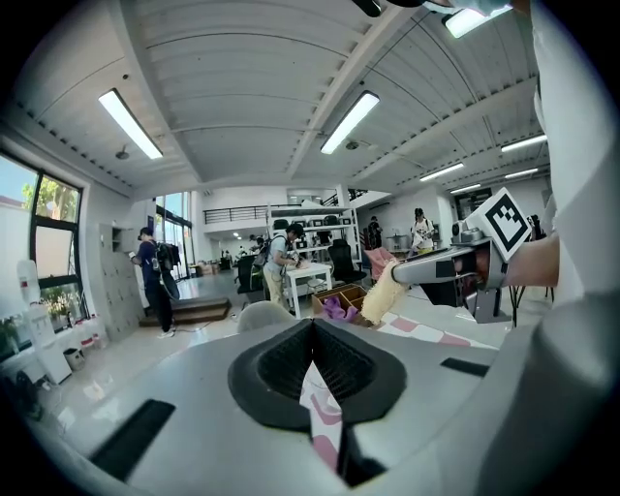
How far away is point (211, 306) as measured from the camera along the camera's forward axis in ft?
7.536

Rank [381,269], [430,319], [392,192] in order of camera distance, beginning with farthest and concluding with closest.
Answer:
[392,192], [381,269], [430,319]

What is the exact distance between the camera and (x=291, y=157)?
2.666m

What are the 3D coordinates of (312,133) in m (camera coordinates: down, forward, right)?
(-1.654, 1.799, 0.017)

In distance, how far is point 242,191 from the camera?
4.455 m

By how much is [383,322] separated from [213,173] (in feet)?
12.112

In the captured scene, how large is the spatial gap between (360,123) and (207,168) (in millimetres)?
2948

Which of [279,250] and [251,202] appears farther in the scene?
[251,202]

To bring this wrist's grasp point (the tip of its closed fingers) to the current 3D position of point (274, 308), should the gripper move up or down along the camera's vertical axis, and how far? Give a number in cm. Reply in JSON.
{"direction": "down", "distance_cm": 31.5}

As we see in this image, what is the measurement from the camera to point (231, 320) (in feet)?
6.969

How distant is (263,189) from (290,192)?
0.919 meters

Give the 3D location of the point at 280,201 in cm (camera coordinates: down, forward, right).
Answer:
(-162.5, 491.6, -107.3)

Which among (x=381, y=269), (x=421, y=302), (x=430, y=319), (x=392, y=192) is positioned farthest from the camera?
(x=392, y=192)

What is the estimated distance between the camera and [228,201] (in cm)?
433.9

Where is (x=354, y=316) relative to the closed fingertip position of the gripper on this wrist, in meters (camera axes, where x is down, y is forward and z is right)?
(0.158, 0.304, 0.123)

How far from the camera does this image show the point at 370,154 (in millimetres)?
2752

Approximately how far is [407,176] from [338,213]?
104.62 inches

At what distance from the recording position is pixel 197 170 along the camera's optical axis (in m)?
2.114

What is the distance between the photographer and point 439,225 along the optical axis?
13.570 ft

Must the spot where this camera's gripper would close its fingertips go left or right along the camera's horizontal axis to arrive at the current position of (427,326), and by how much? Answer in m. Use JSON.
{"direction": "right", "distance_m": 0.365}

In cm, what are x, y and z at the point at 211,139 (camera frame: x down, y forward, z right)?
(-166.9, 168.0, -152.7)

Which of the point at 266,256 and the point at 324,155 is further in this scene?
the point at 324,155

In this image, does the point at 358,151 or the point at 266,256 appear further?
the point at 358,151

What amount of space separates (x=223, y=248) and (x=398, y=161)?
19.569ft

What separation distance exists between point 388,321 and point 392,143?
10.731ft

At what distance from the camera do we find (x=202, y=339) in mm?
1552

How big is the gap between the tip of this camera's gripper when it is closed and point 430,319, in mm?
2270
